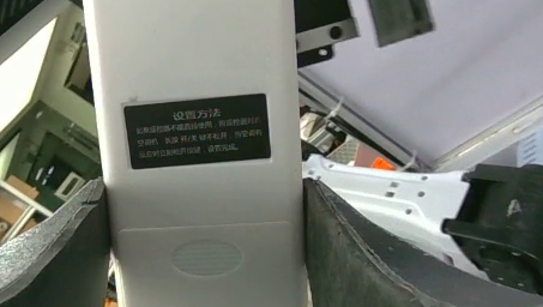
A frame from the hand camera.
Input: Point (x=142, y=300) is it farther from camera than point (x=478, y=48)? Return a boolean.
Output: false
Input: Point (x=514, y=74) is it farther from camera than point (x=523, y=205)? Return a boolean.
Output: true
Input: Point (x=379, y=178) is it farther from camera than point (x=25, y=120)? Return a boolean.
Output: false
